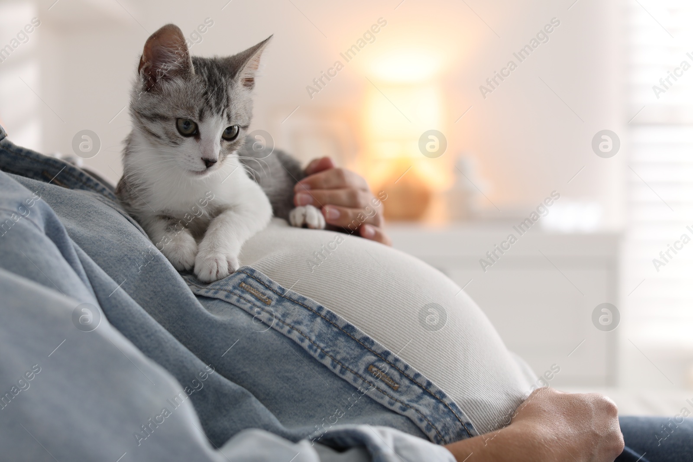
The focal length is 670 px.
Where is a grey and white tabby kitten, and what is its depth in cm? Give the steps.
Pixel: (201, 157)
Opposite edges: (170, 24), (228, 273)
Size in the image = √((228 − 170)² + (273 − 24)²) = 256 px
Physical size ≈ 21.0 cm
Depth = focal length × physical size ÷ size in the image = 670 × 21.0 ÷ 256 = 55.0 cm
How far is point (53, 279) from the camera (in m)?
0.325
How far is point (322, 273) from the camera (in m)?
0.432
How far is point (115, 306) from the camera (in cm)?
35.6
